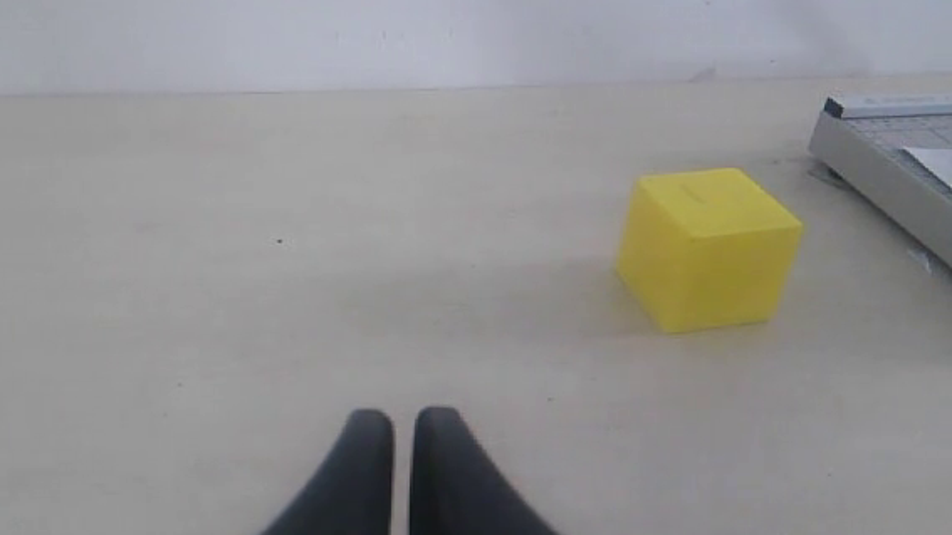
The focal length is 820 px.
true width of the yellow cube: 9.2 centimeters
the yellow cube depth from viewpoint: 39.7 centimeters
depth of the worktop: 44.4 centimeters
